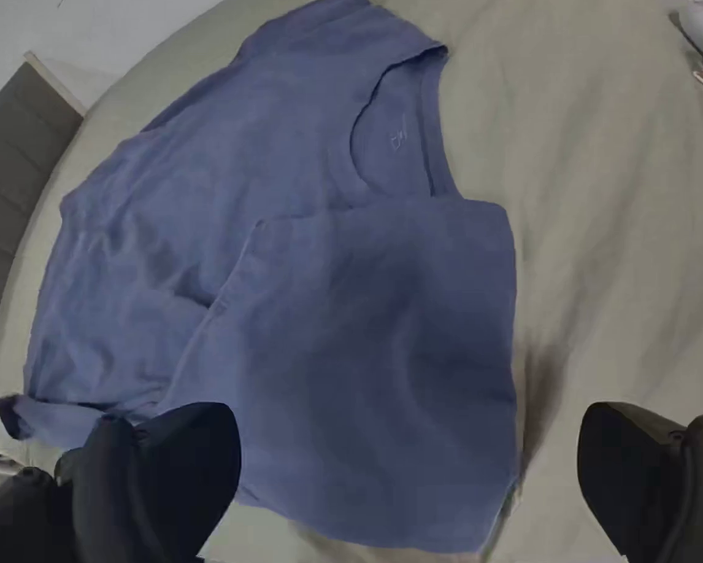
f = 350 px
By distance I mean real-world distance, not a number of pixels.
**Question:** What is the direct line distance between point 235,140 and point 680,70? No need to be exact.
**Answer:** 40 cm

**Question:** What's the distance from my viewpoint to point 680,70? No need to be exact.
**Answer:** 15 cm

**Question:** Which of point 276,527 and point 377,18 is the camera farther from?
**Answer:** point 377,18

